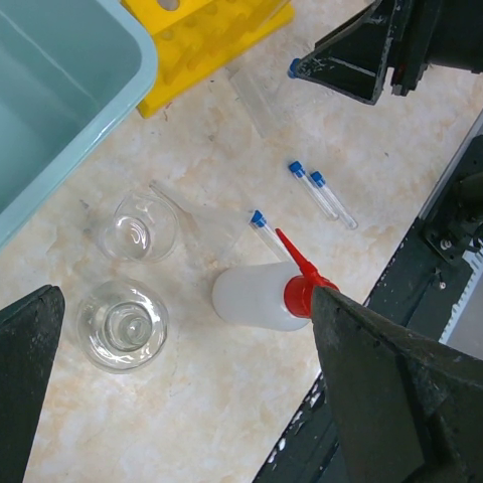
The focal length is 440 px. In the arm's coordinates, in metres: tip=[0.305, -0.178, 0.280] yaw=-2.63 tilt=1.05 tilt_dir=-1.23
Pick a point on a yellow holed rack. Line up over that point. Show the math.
Yellow holed rack: at (203, 32)
Going straight down, the gripper lands at: (98, 305)
Error right in the picture ~ 0.085 m
Error up in the picture ~ 0.262 m
Picture right, in the arm's axes = (cos(yaw), sin(yaw)) = (cos(-2.63), sin(-2.63)) = (-0.872, -0.490)
Picture up, in the arm's axes = (-sin(yaw), cos(yaw)) = (0.490, -0.872)
Move = error right * picture right + error up * picture up = 0.085 * (-0.872, -0.490) + 0.262 * (0.490, -0.872) = (0.054, -0.270) m
Target = tip + move = (0.305, -0.178) + (0.054, -0.270) = (0.359, -0.448) m
Length of the move = sqrt(0.054**2 + (-0.270)**2) = 0.275 m
Lined up before moving (within 0.02 m)? 0.275 >= 0.02, so no
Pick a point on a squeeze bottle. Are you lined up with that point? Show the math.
Squeeze bottle: at (262, 292)
Going straight down, the gripper lands at: (98, 305)
Error right in the picture ~ 0.126 m
Error up in the picture ~ 0.012 m
Picture right, in the arm's axes = (cos(yaw), sin(yaw)) = (cos(-2.63), sin(-2.63)) = (-0.872, -0.490)
Picture up, in the arm's axes = (-sin(yaw), cos(yaw)) = (0.490, -0.872)
Move = error right * picture right + error up * picture up = 0.126 * (-0.872, -0.490) + 0.012 * (0.490, -0.872) = (-0.104, -0.072) m
Target = tip + move = (0.305, -0.178) + (-0.104, -0.072) = (0.201, -0.250) m
Length of the move = sqrt((-0.104)**2 + (-0.072)**2) = 0.126 m
Lined up (within 0.02 m)? 0.126 >= 0.02, so no
